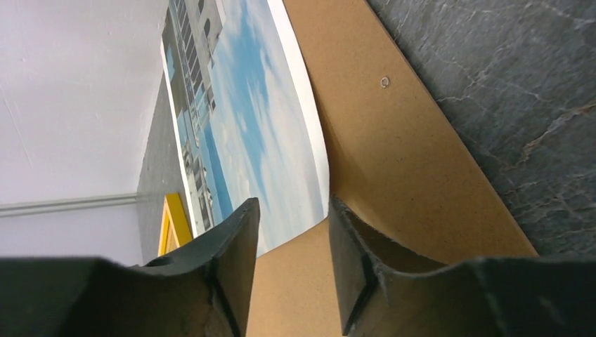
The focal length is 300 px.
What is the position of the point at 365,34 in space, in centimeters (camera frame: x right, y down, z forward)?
(3.4, -6.6, 14.7)

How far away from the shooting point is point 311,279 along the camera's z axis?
0.193 metres

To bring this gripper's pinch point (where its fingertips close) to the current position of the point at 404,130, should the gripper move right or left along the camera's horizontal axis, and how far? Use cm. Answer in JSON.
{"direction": "right", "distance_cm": 4.8}

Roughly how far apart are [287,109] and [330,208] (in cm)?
9.6

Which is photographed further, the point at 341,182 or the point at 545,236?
the point at 341,182

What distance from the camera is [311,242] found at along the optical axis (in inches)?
7.53

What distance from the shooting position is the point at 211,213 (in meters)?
0.352

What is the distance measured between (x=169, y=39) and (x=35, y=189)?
0.693 metres

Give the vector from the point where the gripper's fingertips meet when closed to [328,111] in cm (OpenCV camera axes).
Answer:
(2.0, -5.0, 2.3)

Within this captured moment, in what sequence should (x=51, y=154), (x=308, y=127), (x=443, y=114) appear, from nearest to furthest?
(x=443, y=114), (x=308, y=127), (x=51, y=154)

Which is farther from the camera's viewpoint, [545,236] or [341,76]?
[341,76]

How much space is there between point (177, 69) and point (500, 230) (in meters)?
0.444

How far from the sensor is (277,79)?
21.5cm

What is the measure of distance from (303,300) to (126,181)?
90.3cm

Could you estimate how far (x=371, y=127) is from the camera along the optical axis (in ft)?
0.482

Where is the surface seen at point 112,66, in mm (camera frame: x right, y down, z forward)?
(-322, -181, 529)

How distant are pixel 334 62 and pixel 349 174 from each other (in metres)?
0.062

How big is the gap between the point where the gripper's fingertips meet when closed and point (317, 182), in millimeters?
37

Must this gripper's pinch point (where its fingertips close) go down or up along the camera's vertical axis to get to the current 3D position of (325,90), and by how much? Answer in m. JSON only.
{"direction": "up", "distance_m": 0.062}

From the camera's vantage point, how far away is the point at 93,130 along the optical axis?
26.50 inches

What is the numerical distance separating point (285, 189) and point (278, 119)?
0.050 meters

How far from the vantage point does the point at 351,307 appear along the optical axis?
0.085 m

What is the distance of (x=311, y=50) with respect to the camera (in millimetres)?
182

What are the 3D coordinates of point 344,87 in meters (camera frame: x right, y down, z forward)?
(0.025, -0.044, 0.161)

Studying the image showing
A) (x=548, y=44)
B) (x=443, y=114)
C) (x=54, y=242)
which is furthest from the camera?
(x=54, y=242)

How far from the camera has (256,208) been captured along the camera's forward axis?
139mm
